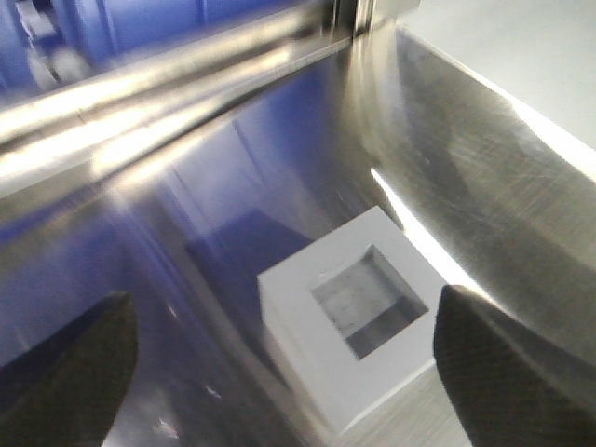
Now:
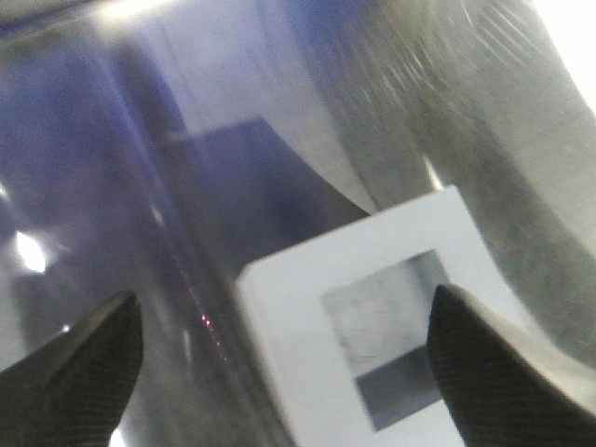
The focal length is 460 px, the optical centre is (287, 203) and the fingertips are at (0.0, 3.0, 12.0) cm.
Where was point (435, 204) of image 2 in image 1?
[367, 218]
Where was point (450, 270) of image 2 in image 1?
[389, 256]
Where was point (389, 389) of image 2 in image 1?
[369, 342]
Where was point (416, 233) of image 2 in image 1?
[361, 239]
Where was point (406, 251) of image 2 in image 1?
[358, 252]
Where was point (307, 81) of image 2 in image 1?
[284, 178]
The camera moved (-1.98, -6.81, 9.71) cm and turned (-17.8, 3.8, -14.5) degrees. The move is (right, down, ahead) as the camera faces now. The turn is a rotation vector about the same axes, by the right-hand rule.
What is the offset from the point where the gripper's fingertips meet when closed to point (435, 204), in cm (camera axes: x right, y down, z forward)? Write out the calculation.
Same point in image 1: (367, 218)
Lens distortion: small
Corrected for the turn = (367, 218) rotated by (17.8, -3.8, 14.5) degrees = (350, 90)
Parallax in y = 90 − 204 = -114 px
Pixels from centre = 90 − 203 = -113 px
Depth = (focal length × move down − pixels from centre × move ahead) / parallax = (460 × (-6.81) − (-113) × 9.71) / (-114) = (-3132.6 − (-1097.23)) / (-114) = -2035.37 / (-114) = 17.9 cm
Right of the camera = (x − centre x) × depth / focal length = (435 − 287) × 17.9 / 460 = 5.8 cm
Down from the camera = (y − centre y) × depth / focal length = (204 − 203) × 17.9 / 460 = 0.0 cm
Offset = (right, down, depth) − fingertips = (5.8, 0.0, 17.9) − (0.0, 3.0, 12.0) = (5.8, -3.0, 5.9) cm
Between the fingers? no
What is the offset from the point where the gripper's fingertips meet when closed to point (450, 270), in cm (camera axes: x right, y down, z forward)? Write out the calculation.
Same point in image 1: (389, 256)
Lens distortion: small
Corrected for the turn = (389, 256) rotated by (17.8, -3.8, 14.5) degrees = (360, 134)
Parallax in y = 134 − 270 = -136 px
Pixels from centre = 134 − 203 = -69 px
Depth = (focal length × move down − pixels from centre × move ahead) / parallax = (460 × (-6.81) − (-69) × 9.71) / (-136) = (-3132.6 − (-669.99)) / (-136) = -2462.61 / (-136) = 18.1 cm
Right of the camera = (x − centre x) × depth / focal length = (450 − 287) × 18.1 / 460 = 6.4 cm
Down from the camera = (y − centre y) × depth / focal length = (270 − 203) × 18.1 / 460 = 2.6 cm
Offset = (right, down, depth) − fingertips = (6.4, 2.6, 18.1) − (0.0, 3.0, 12.0) = (6.4, -0.4, 6.1) cm
Between the fingers? no
